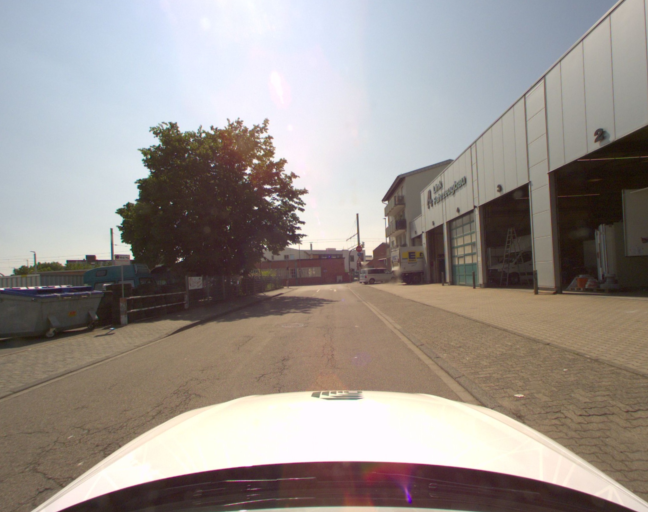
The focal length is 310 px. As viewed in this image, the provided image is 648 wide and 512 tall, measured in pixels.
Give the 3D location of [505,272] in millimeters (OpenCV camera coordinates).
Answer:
(11490, 1012, 19368)

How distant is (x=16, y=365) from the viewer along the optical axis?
6054 mm

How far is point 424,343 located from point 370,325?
9.05 feet

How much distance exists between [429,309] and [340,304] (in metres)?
5.41

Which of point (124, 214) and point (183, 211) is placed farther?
point (124, 214)

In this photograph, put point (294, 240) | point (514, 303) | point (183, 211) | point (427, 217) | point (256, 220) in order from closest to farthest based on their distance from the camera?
point (514, 303)
point (183, 211)
point (256, 220)
point (294, 240)
point (427, 217)

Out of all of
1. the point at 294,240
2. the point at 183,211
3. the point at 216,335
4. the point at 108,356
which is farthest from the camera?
the point at 294,240

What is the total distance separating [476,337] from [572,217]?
1229 inches

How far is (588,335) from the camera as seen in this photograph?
18.0 ft

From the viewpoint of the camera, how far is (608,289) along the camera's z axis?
11212 millimetres

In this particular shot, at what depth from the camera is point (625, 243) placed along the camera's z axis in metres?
11.0

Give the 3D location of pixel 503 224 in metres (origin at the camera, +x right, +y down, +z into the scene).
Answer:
(17.12, -2.95, 29.39)

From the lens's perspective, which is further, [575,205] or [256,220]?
[575,205]

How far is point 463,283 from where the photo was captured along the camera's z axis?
21.2m

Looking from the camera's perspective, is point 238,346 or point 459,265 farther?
point 459,265

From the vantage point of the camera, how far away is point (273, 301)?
19.9m

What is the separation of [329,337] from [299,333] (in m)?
1.07

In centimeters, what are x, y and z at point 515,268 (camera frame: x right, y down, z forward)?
(1212, 78, 1936)

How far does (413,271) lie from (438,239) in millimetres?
3818

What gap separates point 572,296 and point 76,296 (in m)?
16.1

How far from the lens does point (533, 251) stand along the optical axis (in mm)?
13096

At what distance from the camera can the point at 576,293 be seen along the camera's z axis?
1135 centimetres

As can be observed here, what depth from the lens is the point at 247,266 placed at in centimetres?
2442
